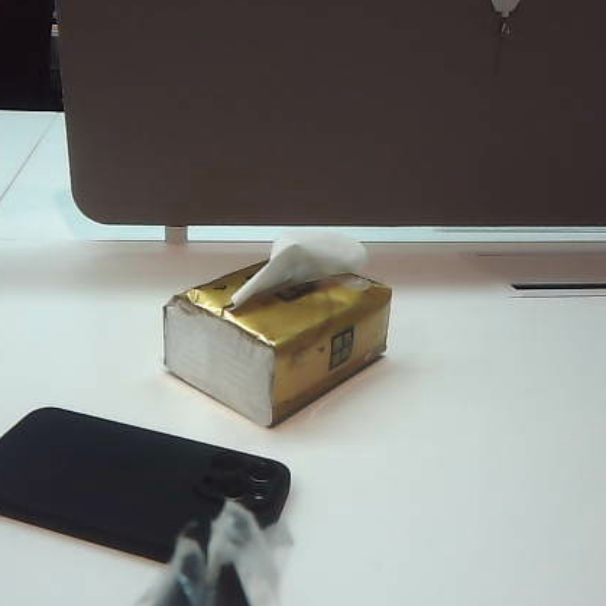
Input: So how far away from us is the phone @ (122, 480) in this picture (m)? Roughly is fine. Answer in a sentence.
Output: The phone @ (122, 480) lies at roughly 0.34 metres from the camera.
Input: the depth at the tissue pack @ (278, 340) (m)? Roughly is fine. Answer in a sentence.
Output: The tissue pack @ (278, 340) is at a depth of 0.39 metres.
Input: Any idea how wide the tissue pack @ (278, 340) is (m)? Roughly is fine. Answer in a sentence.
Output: To grasp the tissue pack @ (278, 340), the gripper must open about 0.09 metres.
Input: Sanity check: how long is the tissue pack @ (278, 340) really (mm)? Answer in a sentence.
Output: Lengthwise, the tissue pack @ (278, 340) comes in at around 158 millimetres.
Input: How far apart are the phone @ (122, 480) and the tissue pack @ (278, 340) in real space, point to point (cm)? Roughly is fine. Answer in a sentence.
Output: Going straight from the phone @ (122, 480) to the tissue pack @ (278, 340) covers 12 centimetres.
